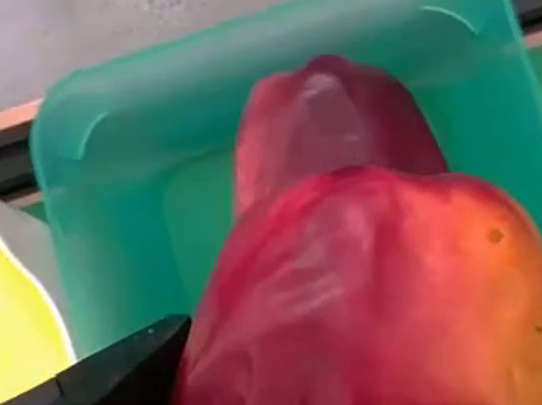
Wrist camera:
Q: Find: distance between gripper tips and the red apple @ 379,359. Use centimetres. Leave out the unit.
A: 3.9
